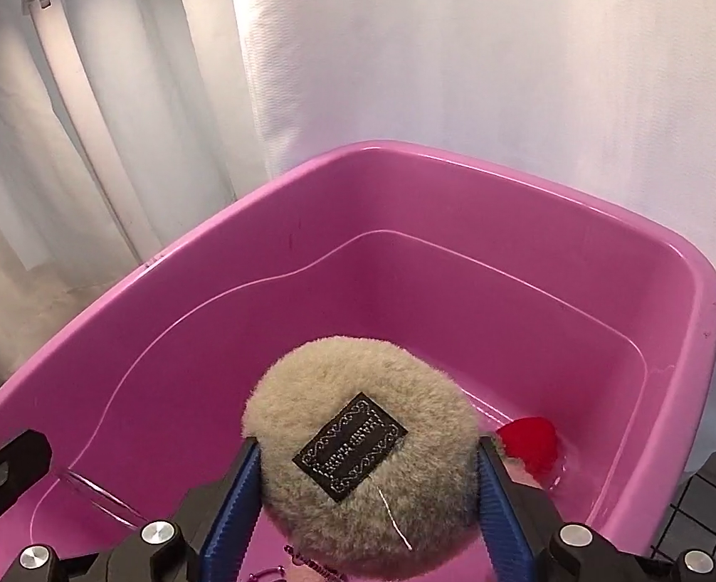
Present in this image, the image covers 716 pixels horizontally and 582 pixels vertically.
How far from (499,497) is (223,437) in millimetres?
247

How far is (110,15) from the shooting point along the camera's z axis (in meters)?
0.304

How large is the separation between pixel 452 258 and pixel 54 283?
1.531 ft

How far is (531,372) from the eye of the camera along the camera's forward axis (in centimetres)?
27.6

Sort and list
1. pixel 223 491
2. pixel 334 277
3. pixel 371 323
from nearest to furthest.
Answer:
pixel 223 491, pixel 334 277, pixel 371 323

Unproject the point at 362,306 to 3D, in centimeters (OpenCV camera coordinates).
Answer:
(0.4, 1.2, 33.8)

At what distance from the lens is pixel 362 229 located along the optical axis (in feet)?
1.013

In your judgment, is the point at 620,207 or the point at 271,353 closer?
the point at 620,207

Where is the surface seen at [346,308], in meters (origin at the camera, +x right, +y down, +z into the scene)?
(-0.009, 0.013, 0.328)

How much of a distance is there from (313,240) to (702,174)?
0.229m

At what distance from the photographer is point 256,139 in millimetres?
278

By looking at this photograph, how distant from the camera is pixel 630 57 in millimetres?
152

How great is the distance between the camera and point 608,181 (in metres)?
0.207

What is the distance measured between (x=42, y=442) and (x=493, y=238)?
24.6 cm

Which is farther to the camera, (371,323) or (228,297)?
(371,323)

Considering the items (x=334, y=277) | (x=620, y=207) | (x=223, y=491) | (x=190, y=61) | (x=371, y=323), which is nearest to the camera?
(x=223, y=491)

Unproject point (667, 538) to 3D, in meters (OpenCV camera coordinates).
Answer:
(0.222, 0.167, 0.214)

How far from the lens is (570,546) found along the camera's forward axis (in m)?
0.060

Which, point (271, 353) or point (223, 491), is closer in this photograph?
point (223, 491)

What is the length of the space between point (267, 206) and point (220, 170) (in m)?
0.265

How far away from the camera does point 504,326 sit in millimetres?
276

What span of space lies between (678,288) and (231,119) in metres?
0.389

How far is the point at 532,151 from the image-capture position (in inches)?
9.80
